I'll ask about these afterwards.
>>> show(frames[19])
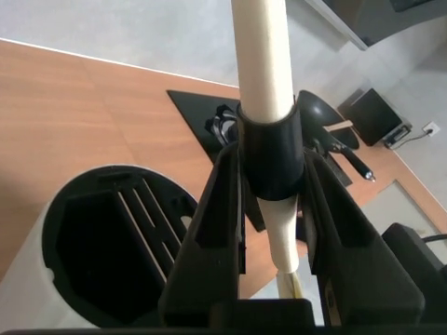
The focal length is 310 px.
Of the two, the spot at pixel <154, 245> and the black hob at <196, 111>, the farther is the black hob at <196, 111>.
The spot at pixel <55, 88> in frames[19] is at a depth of 54 cm.
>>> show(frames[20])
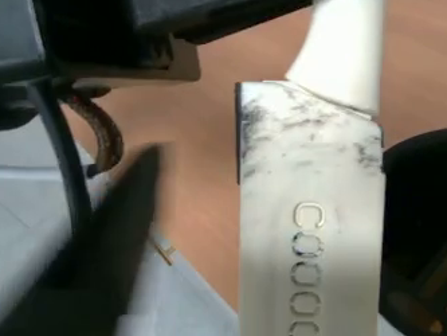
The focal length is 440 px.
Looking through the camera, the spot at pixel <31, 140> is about 107 cm away.
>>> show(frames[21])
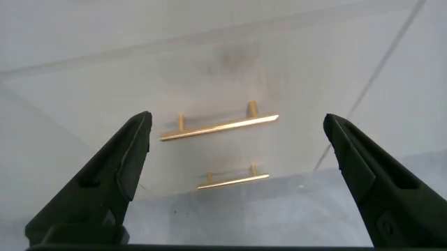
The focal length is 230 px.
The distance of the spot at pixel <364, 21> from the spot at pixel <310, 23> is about 5 cm.
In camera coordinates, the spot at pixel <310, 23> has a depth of 19 cm.
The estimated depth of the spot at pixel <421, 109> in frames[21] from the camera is 35 cm.
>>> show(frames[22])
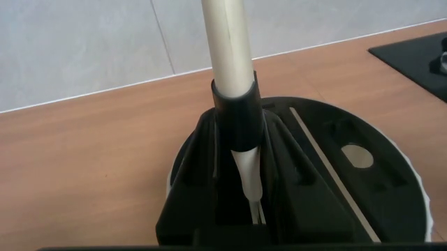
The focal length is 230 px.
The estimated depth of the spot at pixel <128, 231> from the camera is 32 cm.
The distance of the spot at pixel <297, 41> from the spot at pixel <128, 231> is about 60 cm.
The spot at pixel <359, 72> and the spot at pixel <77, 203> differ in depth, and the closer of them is the spot at pixel <77, 203>.
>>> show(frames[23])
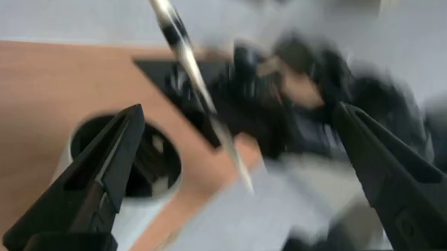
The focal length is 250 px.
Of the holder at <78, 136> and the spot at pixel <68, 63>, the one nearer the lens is the holder at <78, 136>.
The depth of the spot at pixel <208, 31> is 117 cm.
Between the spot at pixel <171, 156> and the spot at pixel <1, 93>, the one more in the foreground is the spot at pixel <171, 156>.
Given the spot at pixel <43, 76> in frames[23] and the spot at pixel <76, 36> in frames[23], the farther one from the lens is the spot at pixel <76, 36> in frames[23].
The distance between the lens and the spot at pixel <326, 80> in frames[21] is 26 cm.
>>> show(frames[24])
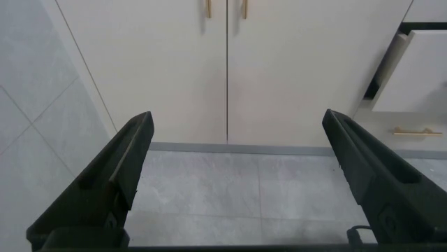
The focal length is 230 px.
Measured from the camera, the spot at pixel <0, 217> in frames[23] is 34 cm away.
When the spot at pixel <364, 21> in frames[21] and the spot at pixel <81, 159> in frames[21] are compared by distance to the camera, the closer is the spot at pixel <364, 21> in frames[21].
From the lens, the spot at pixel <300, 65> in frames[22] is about 59 cm away.
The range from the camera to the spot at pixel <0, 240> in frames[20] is 113 cm.
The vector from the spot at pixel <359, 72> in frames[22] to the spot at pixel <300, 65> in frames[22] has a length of 14 cm.
